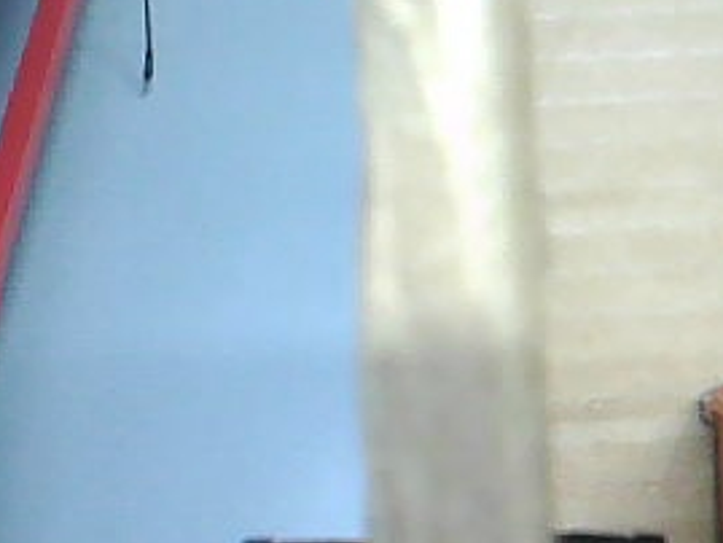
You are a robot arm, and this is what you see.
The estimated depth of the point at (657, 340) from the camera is twenty-five centimetres.
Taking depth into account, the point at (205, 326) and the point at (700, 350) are eighty-eight centimetres apart.
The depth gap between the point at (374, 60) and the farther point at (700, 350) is seventeen centimetres.
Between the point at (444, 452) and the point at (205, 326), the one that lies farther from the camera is the point at (205, 326).
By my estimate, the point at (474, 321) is eight centimetres from the camera.
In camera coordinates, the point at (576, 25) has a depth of twenty-five centimetres.
